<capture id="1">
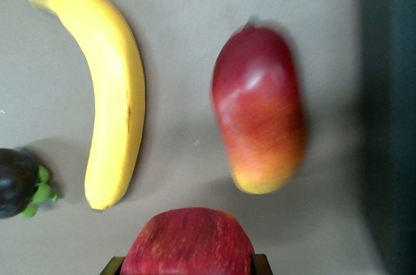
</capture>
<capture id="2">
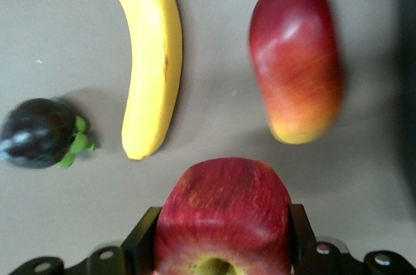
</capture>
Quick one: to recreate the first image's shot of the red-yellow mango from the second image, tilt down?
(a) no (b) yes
a
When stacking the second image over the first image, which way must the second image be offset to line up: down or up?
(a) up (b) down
b
